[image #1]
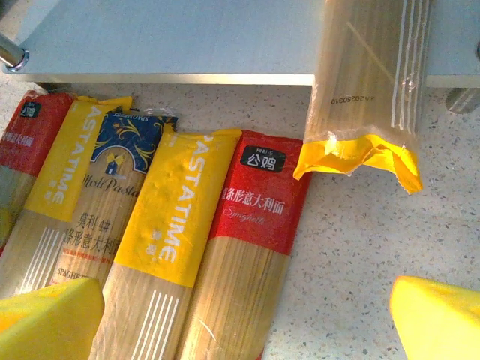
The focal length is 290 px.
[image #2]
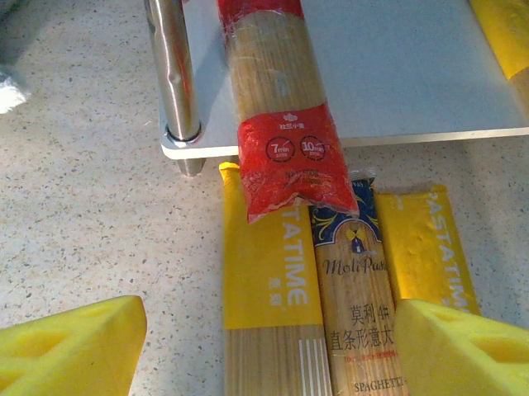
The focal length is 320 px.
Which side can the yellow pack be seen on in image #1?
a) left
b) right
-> a
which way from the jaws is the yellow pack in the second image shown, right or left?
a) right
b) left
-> a
